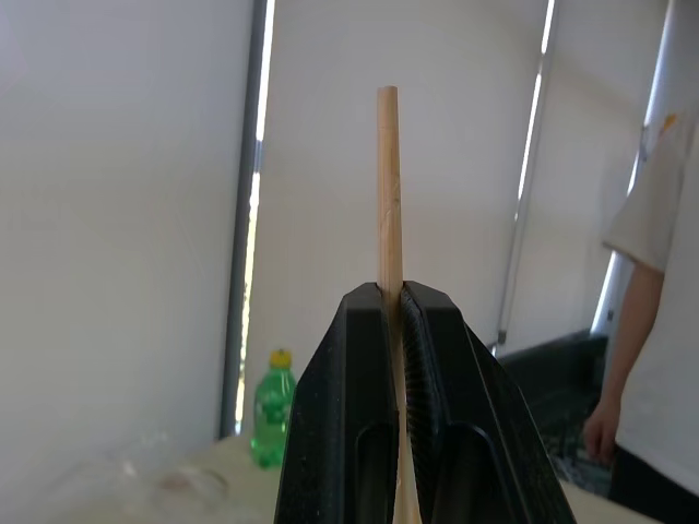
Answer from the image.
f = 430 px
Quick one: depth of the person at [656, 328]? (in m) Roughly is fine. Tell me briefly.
Roughly 0.73 meters.
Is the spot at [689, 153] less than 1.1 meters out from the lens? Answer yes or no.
Yes.
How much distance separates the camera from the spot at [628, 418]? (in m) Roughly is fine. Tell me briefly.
Looks like 0.73 meters.
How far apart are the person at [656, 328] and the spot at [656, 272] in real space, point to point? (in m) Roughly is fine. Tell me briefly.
Around 0.10 meters, point to point.
